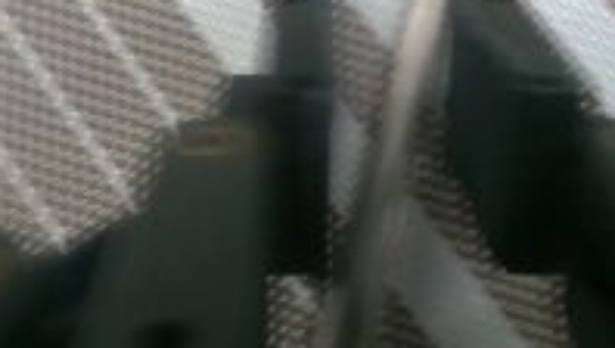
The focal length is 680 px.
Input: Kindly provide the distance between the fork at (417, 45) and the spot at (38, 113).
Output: 6.0 cm.
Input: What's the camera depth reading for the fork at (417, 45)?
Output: 9.7 cm.
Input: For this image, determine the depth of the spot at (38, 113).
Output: 10.8 cm.
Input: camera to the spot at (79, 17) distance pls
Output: 10.8 cm.
